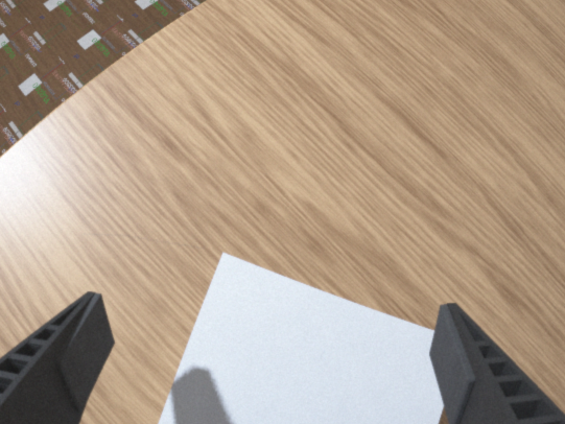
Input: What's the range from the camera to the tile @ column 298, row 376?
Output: Roughly 152 mm from the viewpoint.
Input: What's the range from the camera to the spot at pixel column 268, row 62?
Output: Roughly 193 mm from the viewpoint.
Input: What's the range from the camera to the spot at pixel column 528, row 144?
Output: Roughly 205 mm from the viewpoint.
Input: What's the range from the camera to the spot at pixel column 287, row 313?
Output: Roughly 158 mm from the viewpoint.
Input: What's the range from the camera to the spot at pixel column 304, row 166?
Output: Roughly 182 mm from the viewpoint.
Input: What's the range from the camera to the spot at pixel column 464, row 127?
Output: Roughly 201 mm from the viewpoint.
